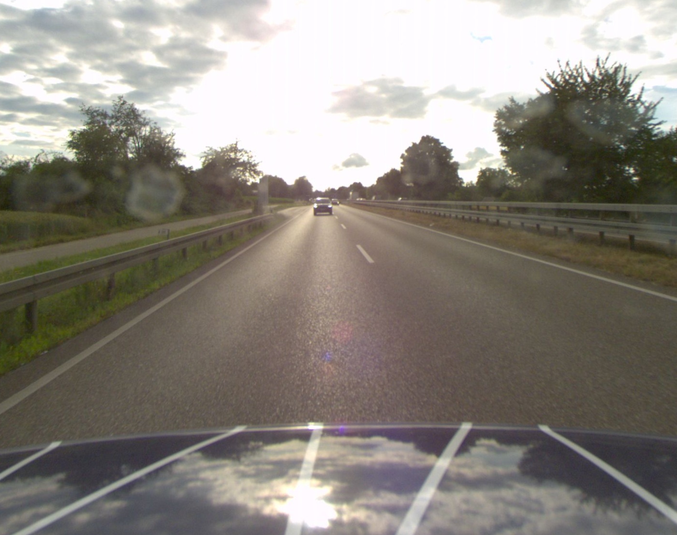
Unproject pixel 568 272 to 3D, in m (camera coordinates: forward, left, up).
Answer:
(9.15, -4.60, -0.04)

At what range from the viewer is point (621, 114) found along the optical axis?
1189 inches

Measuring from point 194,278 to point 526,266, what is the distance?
7.30 metres

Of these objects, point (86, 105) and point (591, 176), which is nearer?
point (591, 176)

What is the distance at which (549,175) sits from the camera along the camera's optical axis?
37.3 metres

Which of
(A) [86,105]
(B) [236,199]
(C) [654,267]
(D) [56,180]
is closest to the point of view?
(C) [654,267]

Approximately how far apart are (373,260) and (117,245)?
12.0 m

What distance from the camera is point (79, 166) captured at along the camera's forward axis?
26.1m

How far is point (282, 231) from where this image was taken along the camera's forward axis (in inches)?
862

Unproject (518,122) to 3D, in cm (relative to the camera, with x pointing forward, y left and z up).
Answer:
(3975, -1661, 1346)

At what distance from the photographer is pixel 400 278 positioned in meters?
9.04

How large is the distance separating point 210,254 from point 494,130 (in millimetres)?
36991

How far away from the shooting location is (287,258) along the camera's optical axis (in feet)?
40.5

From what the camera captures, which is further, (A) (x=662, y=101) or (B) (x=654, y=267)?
(A) (x=662, y=101)

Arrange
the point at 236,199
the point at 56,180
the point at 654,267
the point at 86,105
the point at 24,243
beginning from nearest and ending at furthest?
the point at 654,267
the point at 24,243
the point at 56,180
the point at 86,105
the point at 236,199

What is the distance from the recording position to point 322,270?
10.3 meters

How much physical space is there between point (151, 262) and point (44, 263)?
7034 mm

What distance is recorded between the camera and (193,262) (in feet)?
36.8

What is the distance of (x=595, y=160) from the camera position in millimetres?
29138

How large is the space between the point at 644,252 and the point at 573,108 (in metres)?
23.7

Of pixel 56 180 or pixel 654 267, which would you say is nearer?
pixel 654 267

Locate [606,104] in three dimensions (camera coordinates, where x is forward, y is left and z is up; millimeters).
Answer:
(30399, -18814, 11513)

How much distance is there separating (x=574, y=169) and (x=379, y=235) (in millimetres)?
21154
